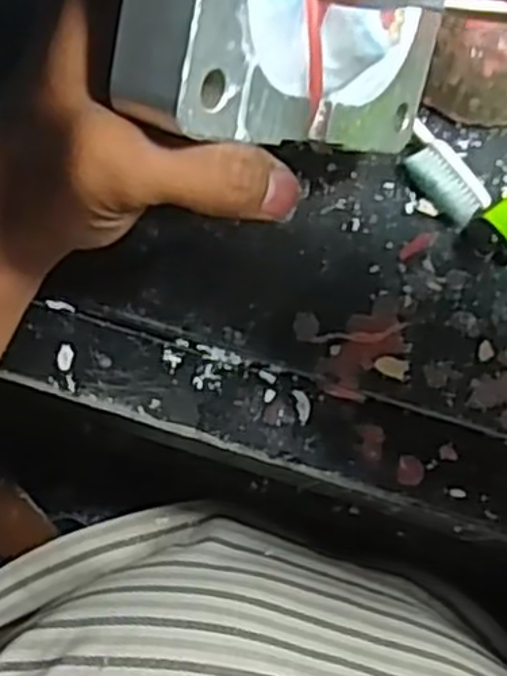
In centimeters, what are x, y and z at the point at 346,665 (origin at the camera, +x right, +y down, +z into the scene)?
(3.6, 12.8, 35.4)

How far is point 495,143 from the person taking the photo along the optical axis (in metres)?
0.37

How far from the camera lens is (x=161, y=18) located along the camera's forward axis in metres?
0.22

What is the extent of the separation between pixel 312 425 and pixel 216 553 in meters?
0.10

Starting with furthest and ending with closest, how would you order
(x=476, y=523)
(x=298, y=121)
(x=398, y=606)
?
1. (x=398, y=606)
2. (x=476, y=523)
3. (x=298, y=121)

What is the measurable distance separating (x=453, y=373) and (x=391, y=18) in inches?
5.28

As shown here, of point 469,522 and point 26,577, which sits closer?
point 469,522

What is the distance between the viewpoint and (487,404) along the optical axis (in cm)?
34.1

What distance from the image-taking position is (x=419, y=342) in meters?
0.34

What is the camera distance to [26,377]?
336mm

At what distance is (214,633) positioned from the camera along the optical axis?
0.36 metres

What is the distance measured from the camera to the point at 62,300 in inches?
13.69

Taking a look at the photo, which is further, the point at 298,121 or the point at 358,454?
the point at 358,454

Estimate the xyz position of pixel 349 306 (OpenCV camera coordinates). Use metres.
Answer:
(0.037, -0.012, 0.349)

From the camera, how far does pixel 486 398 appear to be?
341mm

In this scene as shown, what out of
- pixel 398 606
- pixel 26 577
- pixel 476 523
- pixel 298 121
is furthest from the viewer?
pixel 26 577

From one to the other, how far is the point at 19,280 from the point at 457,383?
166mm

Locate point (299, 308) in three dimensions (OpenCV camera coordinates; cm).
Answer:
(1.8, -1.1, 34.8)

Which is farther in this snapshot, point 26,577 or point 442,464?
point 26,577

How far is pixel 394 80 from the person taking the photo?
12.20 inches

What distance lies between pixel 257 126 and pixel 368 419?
133mm

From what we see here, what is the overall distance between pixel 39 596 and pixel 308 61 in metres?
0.30

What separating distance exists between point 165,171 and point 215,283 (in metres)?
0.12
